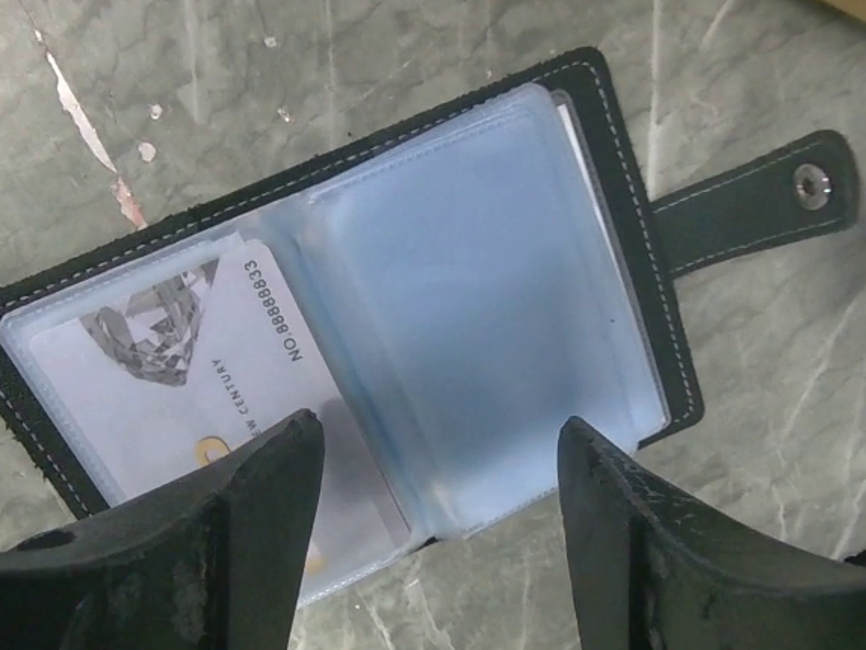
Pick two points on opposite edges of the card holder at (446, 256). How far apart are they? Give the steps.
Real size ≈ 16.3 cm
Opposite edges: (55, 485), (670, 231)
Size in pixels = √((670 − 55)² + (485 − 231)²) = 665 px
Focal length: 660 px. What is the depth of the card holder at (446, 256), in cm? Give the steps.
Distance from the camera = focal length × real size / size in pixels = 660 × 16.3 / 665 = 16.2 cm
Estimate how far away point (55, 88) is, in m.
0.14
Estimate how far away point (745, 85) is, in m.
0.16
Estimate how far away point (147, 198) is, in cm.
14.5
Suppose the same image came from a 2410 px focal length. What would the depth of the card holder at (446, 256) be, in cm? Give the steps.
Distance from the camera = focal length × real size / size in pixels = 2410 × 16.3 / 665 = 59.1 cm
